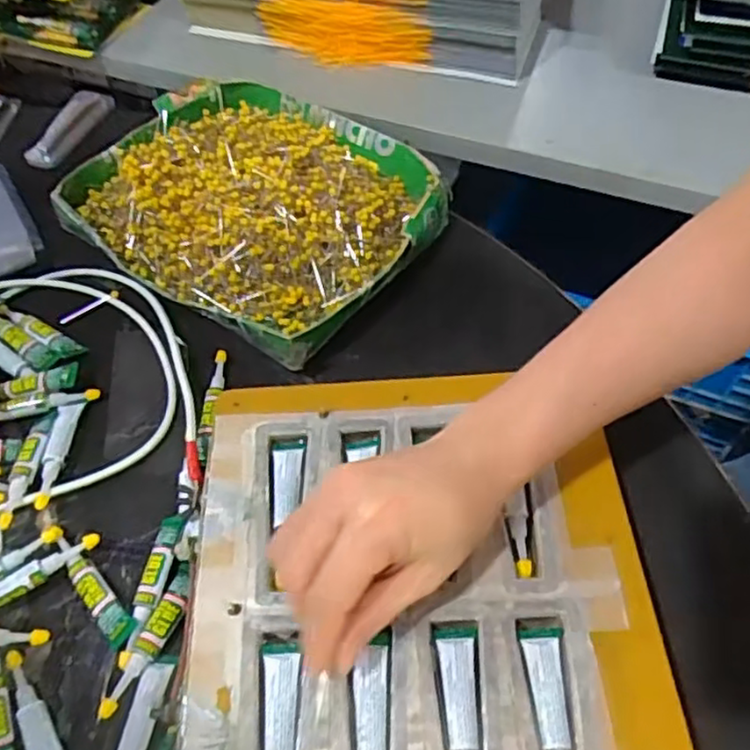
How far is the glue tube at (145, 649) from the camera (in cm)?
36.9
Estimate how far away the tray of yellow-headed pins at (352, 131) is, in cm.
55.4
